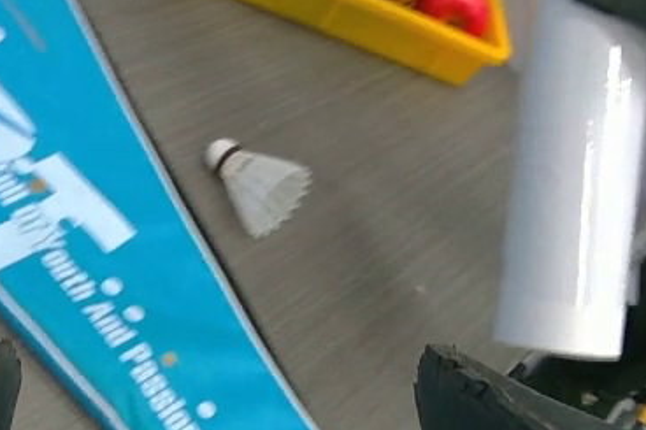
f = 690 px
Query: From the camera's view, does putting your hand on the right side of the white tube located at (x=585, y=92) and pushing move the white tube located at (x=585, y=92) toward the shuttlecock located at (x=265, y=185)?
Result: yes
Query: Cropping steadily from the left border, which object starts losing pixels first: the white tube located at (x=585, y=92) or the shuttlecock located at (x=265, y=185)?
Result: the shuttlecock
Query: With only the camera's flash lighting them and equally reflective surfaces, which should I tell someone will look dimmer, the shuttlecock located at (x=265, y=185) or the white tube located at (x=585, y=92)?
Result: the shuttlecock
